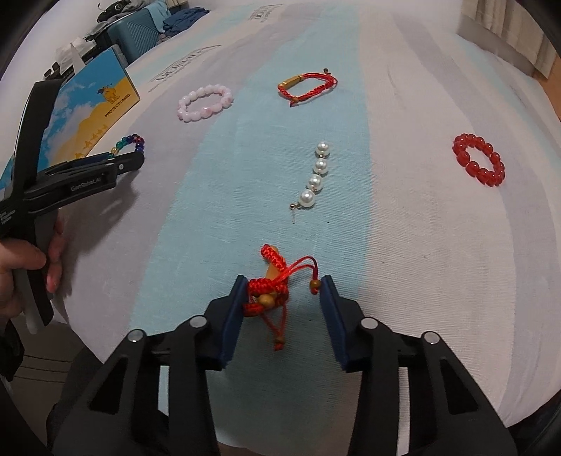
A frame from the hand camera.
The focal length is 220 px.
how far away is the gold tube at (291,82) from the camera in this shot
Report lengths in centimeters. 20.6 cm.
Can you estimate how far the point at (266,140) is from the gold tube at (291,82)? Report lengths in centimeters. Approximately 10.2 cm.
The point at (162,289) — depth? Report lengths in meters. It's roughly 0.125 m from the lens.
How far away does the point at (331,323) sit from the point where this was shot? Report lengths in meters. Its depth is about 0.088 m.
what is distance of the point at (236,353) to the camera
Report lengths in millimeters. About 106 mm.
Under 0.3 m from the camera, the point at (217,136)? yes
